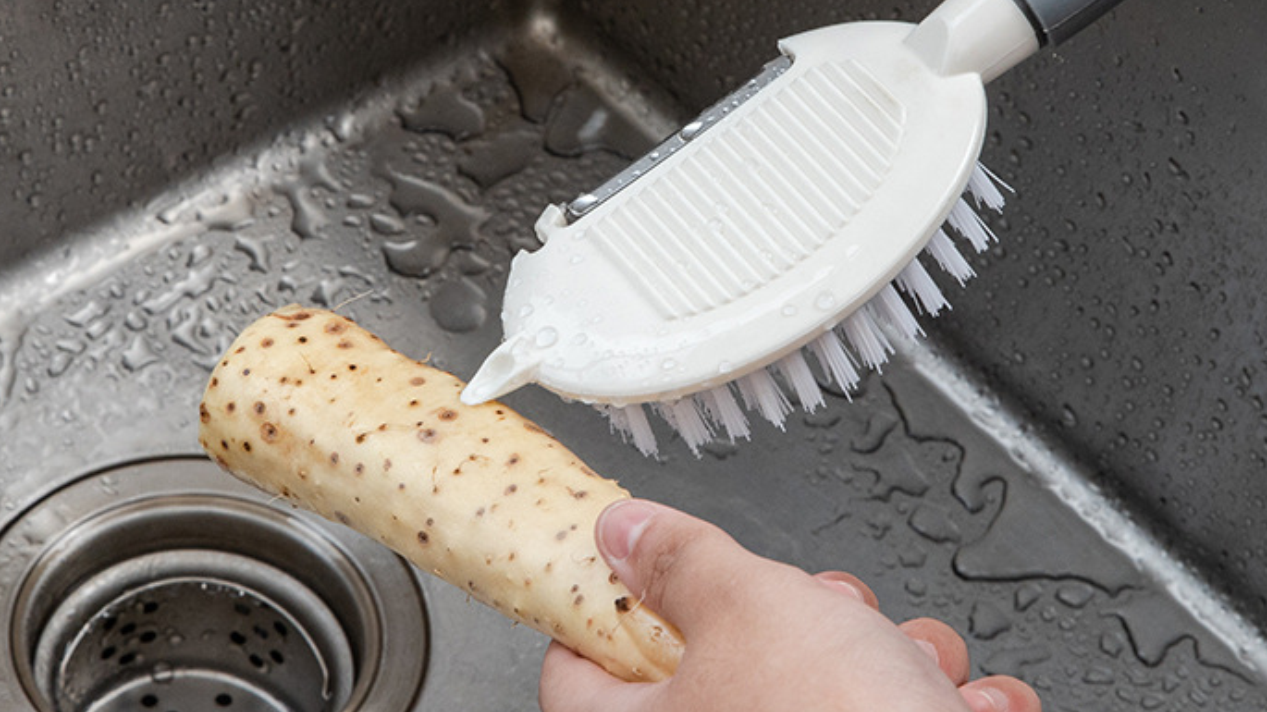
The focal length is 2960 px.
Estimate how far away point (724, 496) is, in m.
0.77
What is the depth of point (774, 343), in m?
0.58
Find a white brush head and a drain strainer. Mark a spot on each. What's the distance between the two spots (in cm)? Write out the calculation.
White brush head: at (761, 245), depth ~ 58.4 cm
Drain strainer: at (189, 640), depth ~ 74.2 cm
Offset in the image plane ~ 16.7 cm
Depth offset = 74.2 - 58.4 = 15.8 cm
Distance = sqrt(offset in the image plane**2 + depth offset**2) = sqrt(16.7**2 + 15.8**2) = 23.0 cm
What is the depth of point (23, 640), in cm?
71.7
